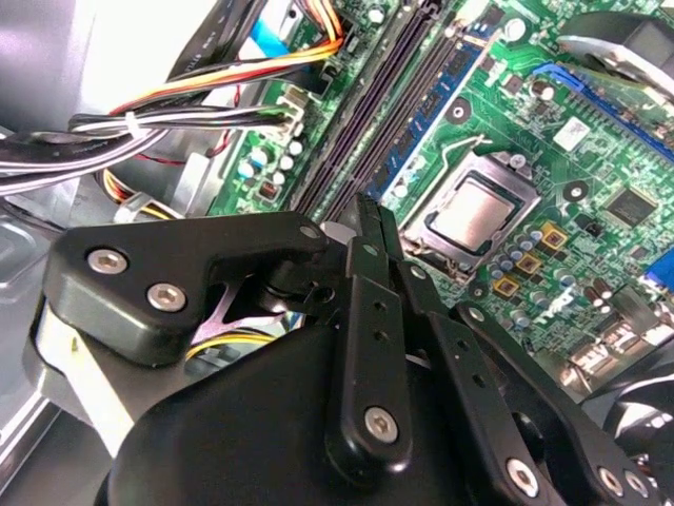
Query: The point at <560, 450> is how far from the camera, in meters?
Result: about 0.089 m
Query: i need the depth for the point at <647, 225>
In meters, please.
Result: about 0.216 m
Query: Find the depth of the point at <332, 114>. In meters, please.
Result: about 0.191 m
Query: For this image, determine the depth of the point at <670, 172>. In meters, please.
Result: about 0.201 m
